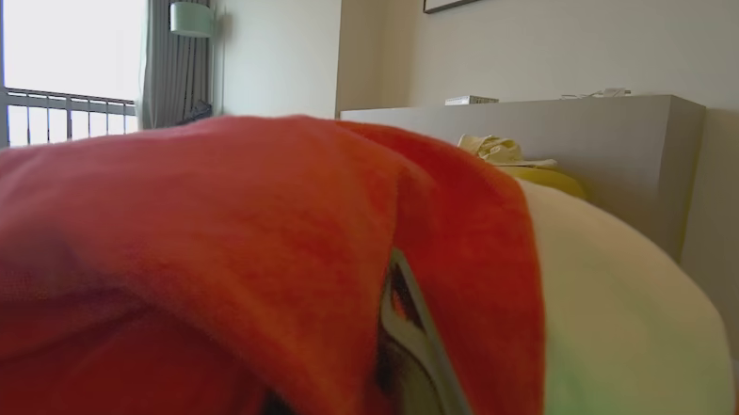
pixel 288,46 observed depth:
8.3 ft
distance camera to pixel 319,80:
7.5 ft
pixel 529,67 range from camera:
5.5 ft
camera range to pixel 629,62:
4.6 ft
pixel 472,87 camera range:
6.2 ft
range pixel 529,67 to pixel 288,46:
4.6 ft
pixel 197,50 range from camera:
11.3 ft
